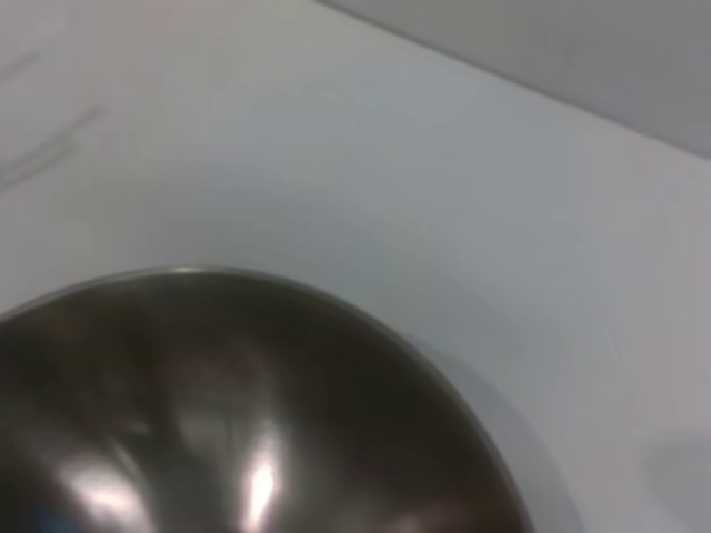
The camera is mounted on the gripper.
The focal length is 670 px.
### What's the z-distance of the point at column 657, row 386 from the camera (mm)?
The camera is 294mm from the point at column 657, row 386.

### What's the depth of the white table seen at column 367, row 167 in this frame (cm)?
It's 36.0cm away.

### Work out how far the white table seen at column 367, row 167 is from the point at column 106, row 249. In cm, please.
Roughly 13.9cm.

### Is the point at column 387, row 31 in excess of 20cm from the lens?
Yep.

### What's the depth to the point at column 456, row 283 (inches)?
It's 12.7in away.

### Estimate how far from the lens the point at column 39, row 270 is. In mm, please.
Approximately 331mm.

